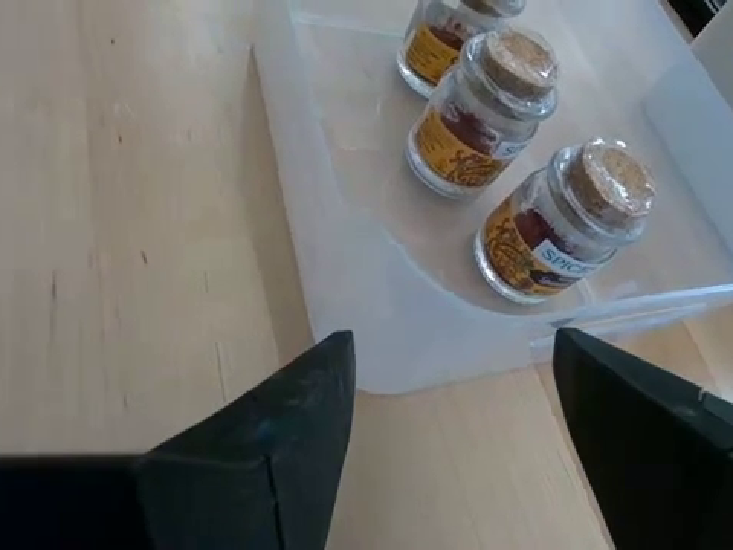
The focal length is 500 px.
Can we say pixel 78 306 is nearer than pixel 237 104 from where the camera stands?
Yes

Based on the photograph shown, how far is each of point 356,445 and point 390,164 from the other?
12.1cm

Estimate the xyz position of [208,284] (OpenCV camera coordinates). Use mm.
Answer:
(-51, 3, 165)

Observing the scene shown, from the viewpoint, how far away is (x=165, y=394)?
0.476 ft

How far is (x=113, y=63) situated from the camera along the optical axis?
199 millimetres

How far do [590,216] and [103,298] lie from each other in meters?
0.149

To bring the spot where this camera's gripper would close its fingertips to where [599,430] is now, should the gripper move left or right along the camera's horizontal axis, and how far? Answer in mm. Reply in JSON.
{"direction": "right", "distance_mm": 22}

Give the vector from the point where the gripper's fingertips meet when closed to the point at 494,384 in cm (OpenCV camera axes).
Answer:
(2.8, 2.2, 7.2)

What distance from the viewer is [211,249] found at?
0.172 metres

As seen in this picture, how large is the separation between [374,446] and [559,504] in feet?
0.226

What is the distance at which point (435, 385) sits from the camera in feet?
0.564

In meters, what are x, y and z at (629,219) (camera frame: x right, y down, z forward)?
(0.079, -0.017, 0.143)

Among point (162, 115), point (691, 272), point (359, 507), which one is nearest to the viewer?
point (359, 507)

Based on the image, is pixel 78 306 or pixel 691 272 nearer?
pixel 78 306

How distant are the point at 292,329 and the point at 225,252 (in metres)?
0.035

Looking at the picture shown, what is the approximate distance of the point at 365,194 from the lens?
0.204m

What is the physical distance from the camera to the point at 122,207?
17.0 cm

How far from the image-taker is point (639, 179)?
148 millimetres

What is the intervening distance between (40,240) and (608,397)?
161mm

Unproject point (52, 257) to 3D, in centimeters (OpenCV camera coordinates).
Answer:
(-9.3, -0.5, 15.4)

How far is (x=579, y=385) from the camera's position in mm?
90

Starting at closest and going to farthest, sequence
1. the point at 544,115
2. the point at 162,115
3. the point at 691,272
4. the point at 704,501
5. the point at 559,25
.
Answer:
the point at 704,501 → the point at 544,115 → the point at 162,115 → the point at 691,272 → the point at 559,25

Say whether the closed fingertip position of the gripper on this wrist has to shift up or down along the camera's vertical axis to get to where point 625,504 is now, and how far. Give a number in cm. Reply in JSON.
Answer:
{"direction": "down", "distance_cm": 1.8}

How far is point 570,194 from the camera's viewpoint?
14.9 cm

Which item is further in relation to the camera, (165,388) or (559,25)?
(559,25)

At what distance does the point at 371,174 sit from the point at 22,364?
0.136 meters

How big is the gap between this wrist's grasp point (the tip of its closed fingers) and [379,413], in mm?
61
